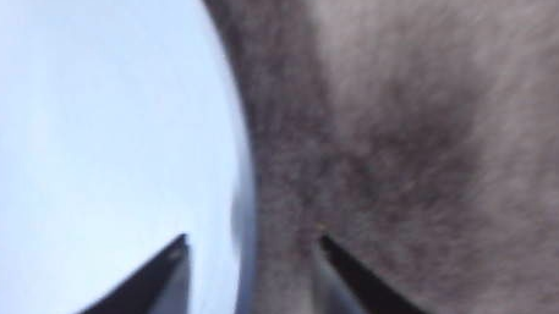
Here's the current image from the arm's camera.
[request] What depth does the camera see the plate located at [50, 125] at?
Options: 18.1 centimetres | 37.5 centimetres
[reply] 18.1 centimetres
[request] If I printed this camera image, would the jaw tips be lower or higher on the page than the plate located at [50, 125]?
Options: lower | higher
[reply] lower
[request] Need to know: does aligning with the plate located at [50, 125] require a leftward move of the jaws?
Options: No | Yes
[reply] Yes
